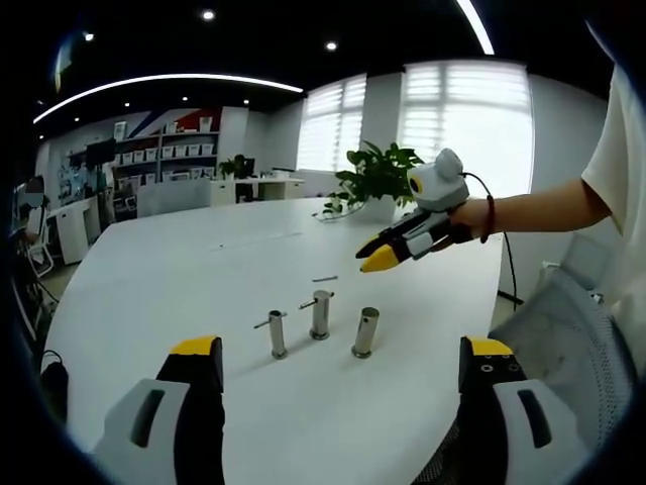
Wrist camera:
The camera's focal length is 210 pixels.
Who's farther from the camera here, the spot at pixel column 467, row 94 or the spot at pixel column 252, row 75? spot at pixel column 252, row 75
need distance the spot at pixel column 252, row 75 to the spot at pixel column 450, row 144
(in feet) 13.3
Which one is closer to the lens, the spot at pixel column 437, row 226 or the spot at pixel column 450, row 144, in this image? spot at pixel column 437, row 226
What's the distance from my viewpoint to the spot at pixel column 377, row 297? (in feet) 1.2
